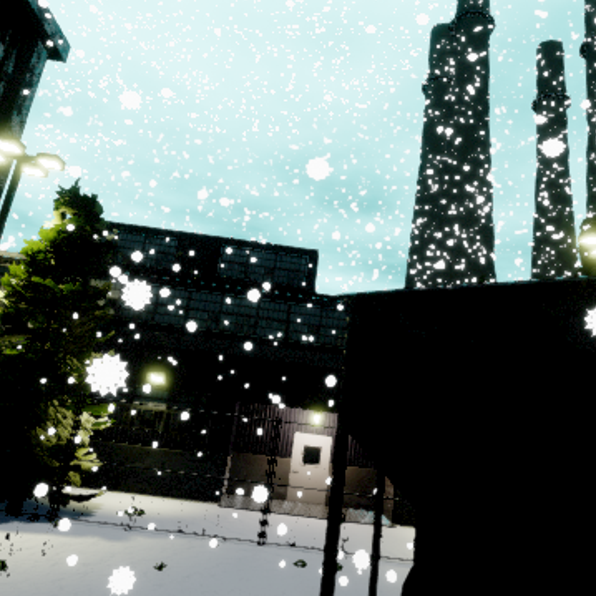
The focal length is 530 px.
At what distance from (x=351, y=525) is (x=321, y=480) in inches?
128

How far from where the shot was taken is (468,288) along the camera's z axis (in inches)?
157

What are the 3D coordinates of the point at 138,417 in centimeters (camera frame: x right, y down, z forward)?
(-568, 412, 2005)

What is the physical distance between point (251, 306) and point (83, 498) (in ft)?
27.6

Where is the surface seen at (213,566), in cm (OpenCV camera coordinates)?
(-179, 568, 1238)

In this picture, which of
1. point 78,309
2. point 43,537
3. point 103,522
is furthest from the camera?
point 78,309

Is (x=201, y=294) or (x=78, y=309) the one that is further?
(x=201, y=294)

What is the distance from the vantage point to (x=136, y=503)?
17.9 metres

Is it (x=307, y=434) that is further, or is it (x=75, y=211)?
(x=307, y=434)

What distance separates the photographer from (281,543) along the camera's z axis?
49.6ft

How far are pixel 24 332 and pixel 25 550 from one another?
6066 mm

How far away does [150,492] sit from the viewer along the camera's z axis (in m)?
19.5

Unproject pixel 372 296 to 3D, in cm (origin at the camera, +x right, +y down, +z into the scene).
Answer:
(66, -5, 465)

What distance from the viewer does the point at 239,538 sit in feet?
49.6

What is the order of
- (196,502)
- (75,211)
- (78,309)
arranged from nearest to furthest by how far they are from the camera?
(78,309)
(75,211)
(196,502)

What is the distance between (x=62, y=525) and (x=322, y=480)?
14.3m

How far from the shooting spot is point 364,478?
2177cm

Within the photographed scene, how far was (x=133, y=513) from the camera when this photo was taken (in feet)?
52.2

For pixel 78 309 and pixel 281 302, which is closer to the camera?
pixel 78 309

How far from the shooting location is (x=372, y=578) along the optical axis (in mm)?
4941

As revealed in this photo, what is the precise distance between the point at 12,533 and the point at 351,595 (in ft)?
25.3

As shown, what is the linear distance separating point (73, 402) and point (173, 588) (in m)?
6.90

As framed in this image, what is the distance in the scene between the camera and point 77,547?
12631 millimetres
